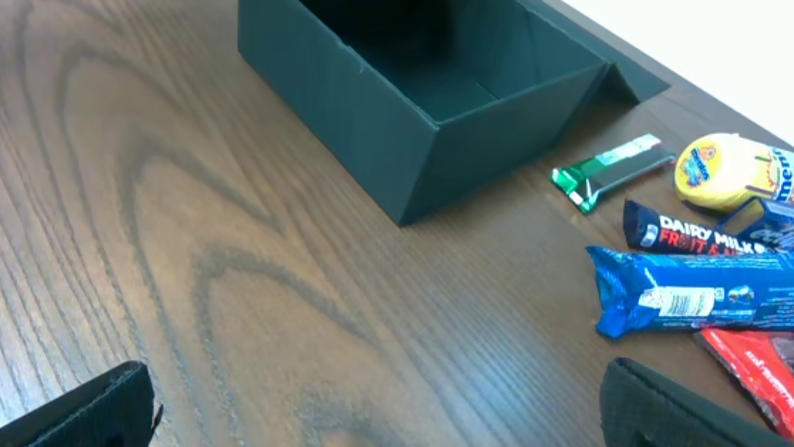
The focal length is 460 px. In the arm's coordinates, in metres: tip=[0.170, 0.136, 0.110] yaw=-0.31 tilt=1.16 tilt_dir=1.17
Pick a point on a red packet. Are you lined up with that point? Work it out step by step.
Red packet: pixel (777, 362)
Going straight down, the gripper lands: below the picture
Error right in the picture ≈ 0.247 m
Error up in the picture ≈ 0.077 m
Picture right, in the arm's axes = (cos(yaw), sin(yaw)) = (cos(-0.31), sin(-0.31)) = (0.952, -0.305)
Picture up, in the arm's axes = (-sin(yaw), cos(yaw)) = (0.305, 0.952)
Move = error right · picture right + error up · picture up = 0.247 · (0.952, -0.305) + 0.077 · (0.305, 0.952) = (0.259, -0.002) m
Target = tip + move = (0.170, 0.136) + (0.259, -0.002) = (0.429, 0.134) m
Length of the move = √(0.259² + (-0.002)²) = 0.259 m
Lined up (within 0.02 m)? 0.259 ≥ 0.02, so no
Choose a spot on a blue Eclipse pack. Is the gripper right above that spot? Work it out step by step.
Blue Eclipse pack: pixel (742, 291)
Going straight down, the gripper lands: below the picture
Error right in the picture ≈ 0.236 m
Error up in the picture ≈ 0.113 m
Picture right, in the arm's axes = (cos(yaw), sin(yaw)) = (cos(-0.31), sin(-0.31)) = (0.952, -0.305)
Picture up, in the arm's axes = (-sin(yaw), cos(yaw)) = (0.305, 0.952)
Move = error right · picture right + error up · picture up = 0.236 · (0.952, -0.305) + 0.113 · (0.305, 0.952) = (0.259, 0.036) m
Target = tip + move = (0.170, 0.136) + (0.259, 0.036) = (0.429, 0.172) m
Length of the move = √(0.259² + 0.036²) = 0.261 m
Lined up (within 0.02 m)? 0.261 ≥ 0.02, so no
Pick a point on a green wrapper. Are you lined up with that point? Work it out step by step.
Green wrapper: pixel (596, 174)
Going straight down, the gripper lands: below the picture
Error right in the picture ≈ 0.189 m
Error up in the picture ≈ 0.219 m
Picture right, in the arm's axes = (cos(yaw), sin(yaw)) = (cos(-0.31), sin(-0.31)) = (0.952, -0.305)
Picture up, in the arm's axes = (-sin(yaw), cos(yaw)) = (0.305, 0.952)
Move = error right · picture right + error up · picture up = 0.189 · (0.952, -0.305) + 0.219 · (0.305, 0.952) = (0.247, 0.151) m
Target = tip + move = (0.170, 0.136) + (0.247, 0.151) = (0.417, 0.287) m
Length of the move = √(0.247² + 0.151²) = 0.289 m
Lined up (within 0.02 m)? 0.289 ≥ 0.02, so no
